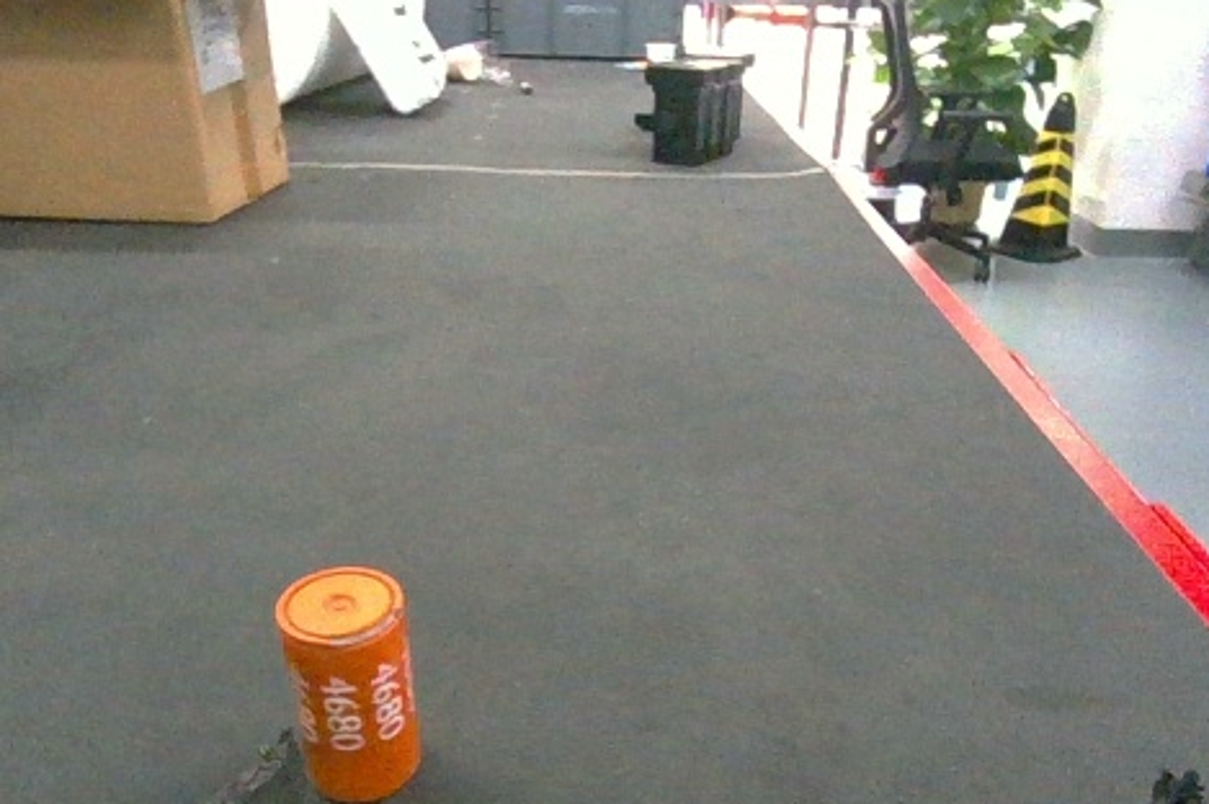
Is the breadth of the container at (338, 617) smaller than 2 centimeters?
no
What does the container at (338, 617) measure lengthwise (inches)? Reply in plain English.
End to end, the container at (338, 617) spans about 3.5 inches.
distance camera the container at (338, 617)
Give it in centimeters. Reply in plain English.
Seen from the camera, the container at (338, 617) lies at a depth of 36.7 centimeters.
